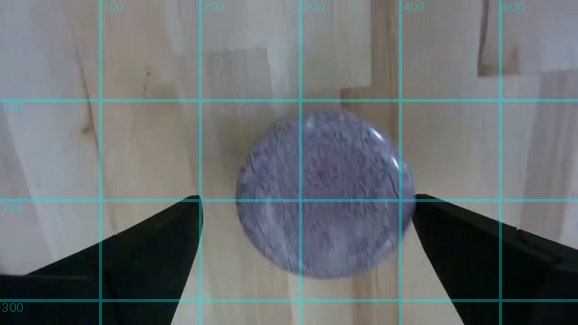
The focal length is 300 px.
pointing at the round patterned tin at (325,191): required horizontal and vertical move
0.2 cm to the right and 1.3 cm up
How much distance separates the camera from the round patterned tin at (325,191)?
9.7 cm
